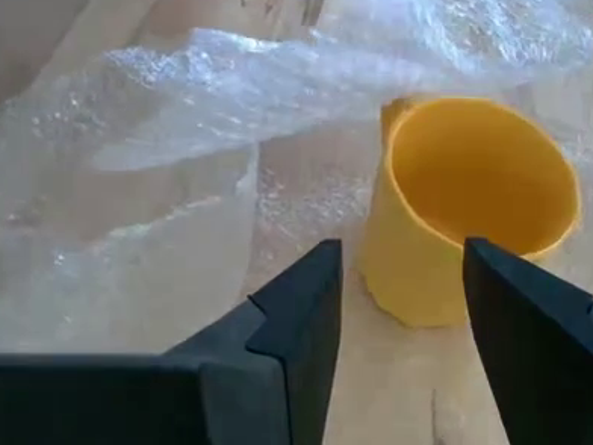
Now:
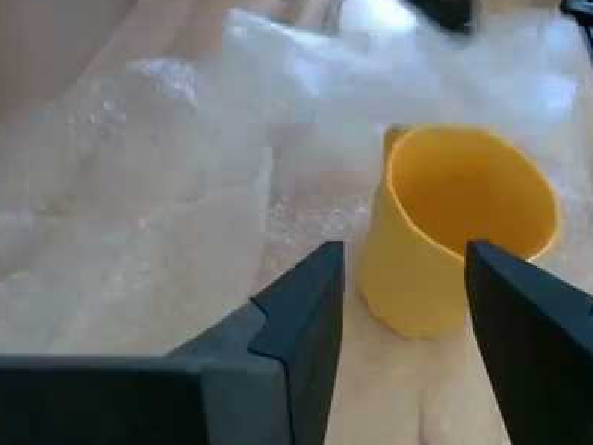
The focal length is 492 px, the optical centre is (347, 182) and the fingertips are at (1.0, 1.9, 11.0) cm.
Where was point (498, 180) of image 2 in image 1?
[509, 157]
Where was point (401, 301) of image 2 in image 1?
[407, 291]
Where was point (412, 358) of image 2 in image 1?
[421, 350]
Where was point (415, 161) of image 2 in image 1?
[417, 141]
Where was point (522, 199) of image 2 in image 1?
[537, 177]
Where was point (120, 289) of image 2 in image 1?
[108, 295]
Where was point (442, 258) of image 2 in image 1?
[446, 248]
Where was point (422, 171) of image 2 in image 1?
[426, 153]
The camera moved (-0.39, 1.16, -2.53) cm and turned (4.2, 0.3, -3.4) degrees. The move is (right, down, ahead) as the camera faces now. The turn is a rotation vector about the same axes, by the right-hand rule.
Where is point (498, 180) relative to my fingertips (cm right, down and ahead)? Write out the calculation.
In image 1: (509, 157)
Lens distortion: small
With the camera's turn undone = (509, 157) rotated by (-4.2, -0.3, 3.4) degrees = (506, 203)
Disparity in y = 203 - 180 = 23 px
Pixels from centre = 203 - 182 = 21 px
Depth = (focal length * move down - pixels from centre * move ahead) / disparity = (492 * 1.16 - 21 * (-2.53)) / 23 = (570.72 - (-53.13)) / 23 = 623.85 / 23 = 27.1 cm
Right of the camera = (x - centre x) * depth / focal length = (498 - 347) * 27.1 / 492 = 8.3 cm
Down from the camera = (y - centre y) * depth / focal length = (180 - 182) * 27.1 / 492 = -0.1 cm
From the fingertips = (right, down, depth) - fingertips = (8.3, -0.1, 27.1) - (1.0, 1.9, 11.0) = (7.3, -2.0, 16.1) cm
Between the fingers? no
